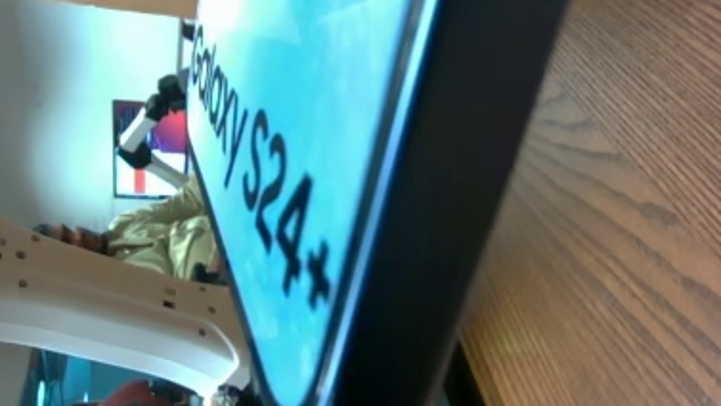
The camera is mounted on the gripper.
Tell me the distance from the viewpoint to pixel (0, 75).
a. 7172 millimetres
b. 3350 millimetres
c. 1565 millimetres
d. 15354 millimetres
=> b
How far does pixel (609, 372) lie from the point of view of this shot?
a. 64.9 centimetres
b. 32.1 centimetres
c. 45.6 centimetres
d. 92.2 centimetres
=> b
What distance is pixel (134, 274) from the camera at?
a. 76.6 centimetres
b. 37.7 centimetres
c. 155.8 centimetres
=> b
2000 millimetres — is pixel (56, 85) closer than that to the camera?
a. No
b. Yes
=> a
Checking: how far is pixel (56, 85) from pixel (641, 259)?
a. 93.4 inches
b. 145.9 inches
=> b
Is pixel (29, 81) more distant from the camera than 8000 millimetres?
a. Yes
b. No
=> b
